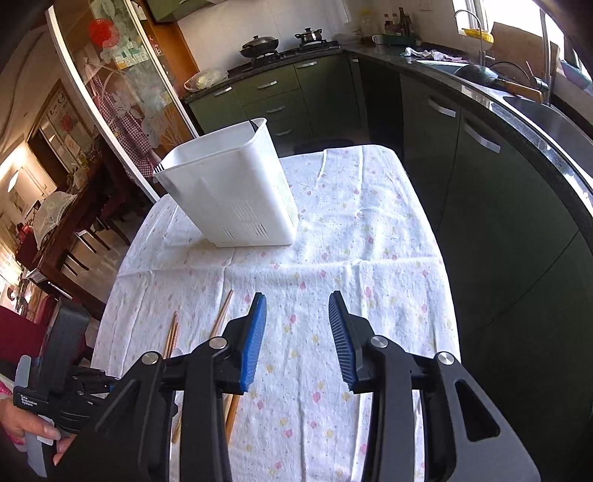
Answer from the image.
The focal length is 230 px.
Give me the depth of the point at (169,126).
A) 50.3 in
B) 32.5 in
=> A)
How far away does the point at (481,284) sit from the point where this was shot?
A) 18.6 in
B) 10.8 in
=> A)
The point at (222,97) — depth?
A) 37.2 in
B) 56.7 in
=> B)
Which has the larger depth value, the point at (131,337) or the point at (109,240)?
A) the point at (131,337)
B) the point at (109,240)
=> B)
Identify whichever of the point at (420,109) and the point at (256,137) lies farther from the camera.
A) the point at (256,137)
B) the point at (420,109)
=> B)
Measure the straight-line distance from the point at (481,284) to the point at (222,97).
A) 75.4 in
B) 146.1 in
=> A)
